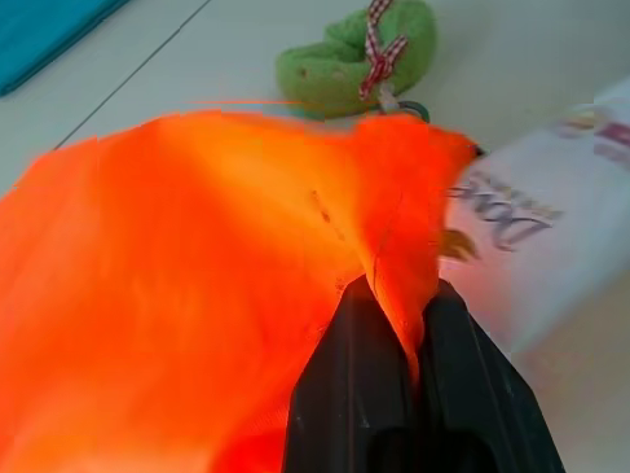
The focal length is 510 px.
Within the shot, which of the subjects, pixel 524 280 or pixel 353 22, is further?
pixel 353 22

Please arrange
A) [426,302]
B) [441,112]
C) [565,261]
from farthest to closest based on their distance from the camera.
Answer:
[441,112]
[565,261]
[426,302]

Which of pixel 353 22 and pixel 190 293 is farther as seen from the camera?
pixel 353 22

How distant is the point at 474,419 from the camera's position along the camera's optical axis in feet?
0.20

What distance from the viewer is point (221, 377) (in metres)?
0.11

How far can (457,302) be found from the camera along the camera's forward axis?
0.07 metres

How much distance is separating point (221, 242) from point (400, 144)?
50 millimetres

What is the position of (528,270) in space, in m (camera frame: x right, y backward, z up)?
(0.050, -0.117, -0.008)

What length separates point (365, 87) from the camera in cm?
21.3

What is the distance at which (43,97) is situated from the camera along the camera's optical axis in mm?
323

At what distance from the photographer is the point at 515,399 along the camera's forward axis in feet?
0.20

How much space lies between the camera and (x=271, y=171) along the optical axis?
0.406 ft

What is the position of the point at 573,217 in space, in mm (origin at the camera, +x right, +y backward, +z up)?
(65, -124, 5)

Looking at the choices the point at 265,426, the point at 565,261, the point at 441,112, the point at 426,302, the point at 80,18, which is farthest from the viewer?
the point at 80,18

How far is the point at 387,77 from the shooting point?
21.9 cm

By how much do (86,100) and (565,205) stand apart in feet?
0.90

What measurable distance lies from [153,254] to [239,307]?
35mm

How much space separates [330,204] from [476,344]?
43 millimetres

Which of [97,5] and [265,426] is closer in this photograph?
[265,426]

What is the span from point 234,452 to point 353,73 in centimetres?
16.6

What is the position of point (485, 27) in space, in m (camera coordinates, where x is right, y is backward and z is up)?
(0.081, -0.239, 0.098)

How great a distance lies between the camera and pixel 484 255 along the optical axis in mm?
117
